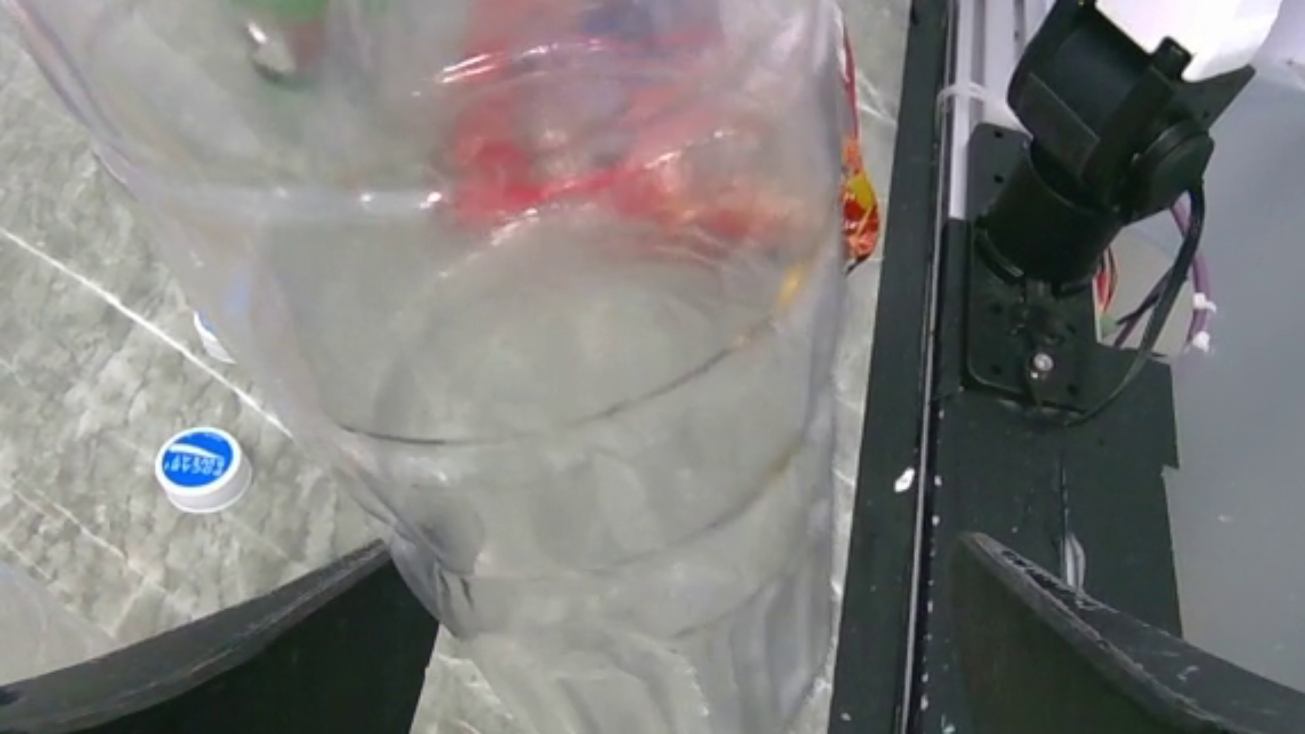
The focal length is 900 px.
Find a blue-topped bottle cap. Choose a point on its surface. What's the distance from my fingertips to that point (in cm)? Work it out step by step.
Where the fingertips would meet: pixel (692, 551), depth ≈ 14.9 cm
Blue-topped bottle cap: pixel (199, 467), depth ≈ 33.2 cm
Forward = object depth − fingertip depth = 33.2 − 14.9 = 18.3 cm
Right of the fingertips ≈ -19.2 cm
Down from the fingertips ≈ -0.9 cm
Total distance = √(forward² + right² + down²) = √(18.3² + (-19.2)² + (-0.9)²) = 26.5 cm
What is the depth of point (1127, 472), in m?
0.43
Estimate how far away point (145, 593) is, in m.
0.32
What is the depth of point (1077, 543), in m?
0.40
